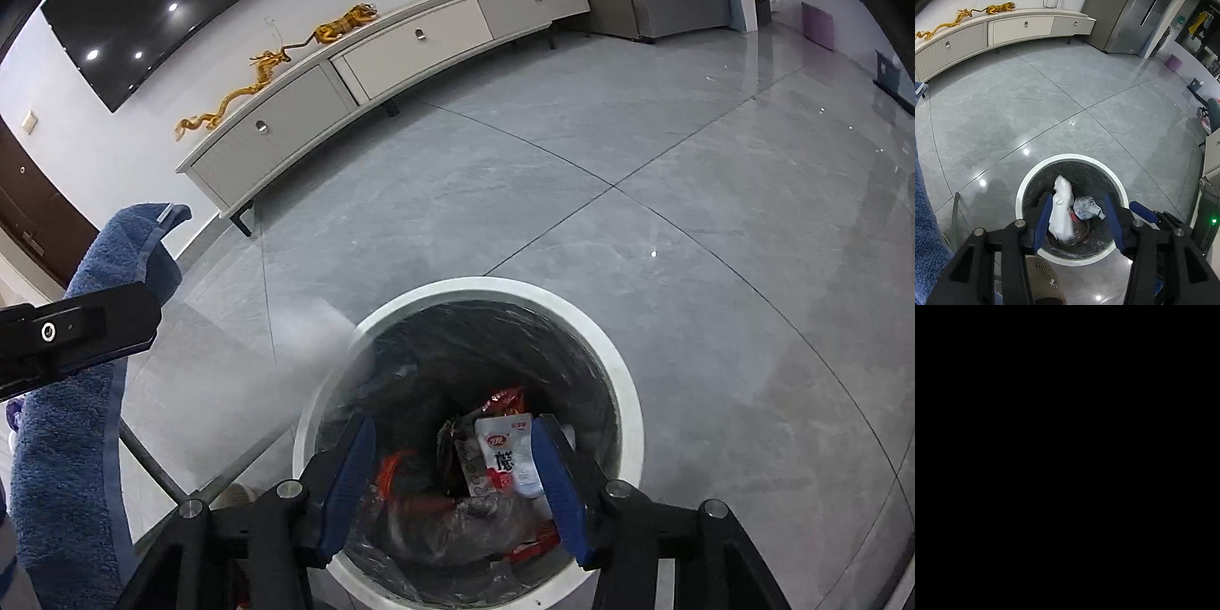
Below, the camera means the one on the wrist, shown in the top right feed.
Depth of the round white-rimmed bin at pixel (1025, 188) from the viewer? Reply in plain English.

The range from the camera to the round white-rimmed bin at pixel (1025, 188) is 0.278 m.

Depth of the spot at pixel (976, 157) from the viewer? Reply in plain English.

The range from the camera to the spot at pixel (976, 157) is 0.541 m.

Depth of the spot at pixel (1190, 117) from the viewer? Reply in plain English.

The range from the camera to the spot at pixel (1190, 117) is 1.266 m.

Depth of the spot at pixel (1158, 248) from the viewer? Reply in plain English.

The range from the camera to the spot at pixel (1158, 248) is 0.057 m.

